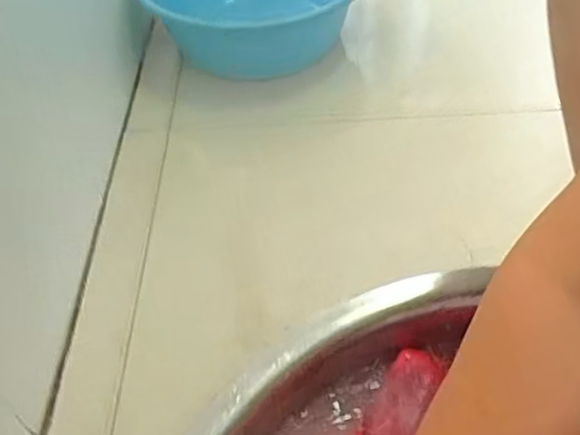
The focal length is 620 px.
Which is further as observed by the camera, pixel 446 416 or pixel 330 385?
pixel 330 385

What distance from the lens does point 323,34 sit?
893mm

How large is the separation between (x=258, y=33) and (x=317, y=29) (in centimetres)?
9.3

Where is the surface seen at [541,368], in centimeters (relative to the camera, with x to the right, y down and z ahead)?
(12.5, 7.5, 30.2)

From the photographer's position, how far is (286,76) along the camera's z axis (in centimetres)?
93.8

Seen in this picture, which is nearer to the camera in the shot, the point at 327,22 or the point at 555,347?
the point at 555,347

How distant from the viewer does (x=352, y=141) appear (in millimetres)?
853

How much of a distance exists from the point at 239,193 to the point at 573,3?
21.30 inches

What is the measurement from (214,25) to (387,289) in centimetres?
48.1

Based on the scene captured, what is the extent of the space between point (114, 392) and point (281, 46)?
50.9 cm

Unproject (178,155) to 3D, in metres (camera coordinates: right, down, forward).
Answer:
(-0.148, -0.084, 0.834)

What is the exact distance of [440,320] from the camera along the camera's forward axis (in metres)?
0.50

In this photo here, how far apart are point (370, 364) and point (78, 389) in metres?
0.29

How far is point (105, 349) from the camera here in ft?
2.10

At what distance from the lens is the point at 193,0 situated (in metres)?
1.11

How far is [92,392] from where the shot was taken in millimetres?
621

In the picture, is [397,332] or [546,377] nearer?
[546,377]

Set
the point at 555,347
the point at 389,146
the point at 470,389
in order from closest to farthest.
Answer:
1. the point at 555,347
2. the point at 470,389
3. the point at 389,146

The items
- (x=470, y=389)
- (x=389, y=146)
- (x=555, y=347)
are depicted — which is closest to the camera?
(x=555, y=347)

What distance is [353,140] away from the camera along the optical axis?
33.59 inches

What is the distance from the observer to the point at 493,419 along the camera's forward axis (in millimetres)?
325

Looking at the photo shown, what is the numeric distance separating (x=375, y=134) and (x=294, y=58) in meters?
0.18

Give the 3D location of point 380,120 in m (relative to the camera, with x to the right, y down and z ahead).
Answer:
(0.128, -0.138, 0.858)
